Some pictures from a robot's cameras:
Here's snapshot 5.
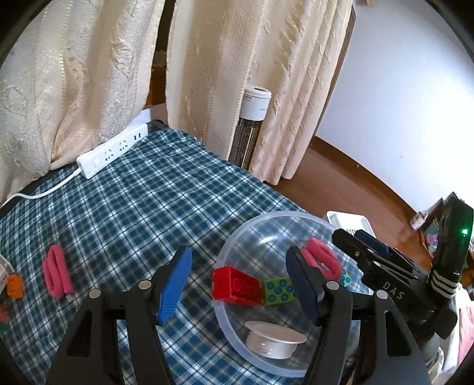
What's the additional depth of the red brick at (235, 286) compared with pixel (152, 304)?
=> about 3.6 inches
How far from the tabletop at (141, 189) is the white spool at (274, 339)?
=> about 11.2 inches
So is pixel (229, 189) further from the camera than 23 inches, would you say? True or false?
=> false
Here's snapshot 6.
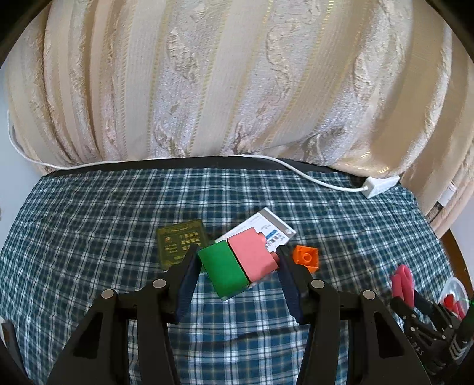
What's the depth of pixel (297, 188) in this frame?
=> about 13.9 inches
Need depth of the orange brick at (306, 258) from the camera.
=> about 8.9 inches
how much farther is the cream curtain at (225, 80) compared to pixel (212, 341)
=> about 4.7 inches
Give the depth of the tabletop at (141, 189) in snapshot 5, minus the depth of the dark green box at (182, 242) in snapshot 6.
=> 2.6 inches
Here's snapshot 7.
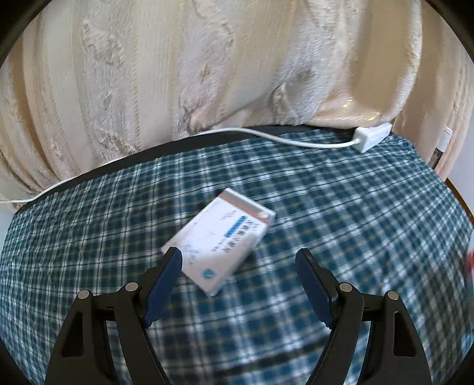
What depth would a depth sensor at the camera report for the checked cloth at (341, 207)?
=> about 8.1 inches
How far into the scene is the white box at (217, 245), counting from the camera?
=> about 6.2 inches
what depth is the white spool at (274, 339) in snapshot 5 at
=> about 4.7 inches
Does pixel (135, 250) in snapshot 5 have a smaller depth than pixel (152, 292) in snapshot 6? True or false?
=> false
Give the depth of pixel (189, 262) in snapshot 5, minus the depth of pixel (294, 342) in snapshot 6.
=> -1.7 inches
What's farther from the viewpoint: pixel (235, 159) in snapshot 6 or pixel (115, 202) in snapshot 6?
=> pixel (235, 159) in snapshot 6
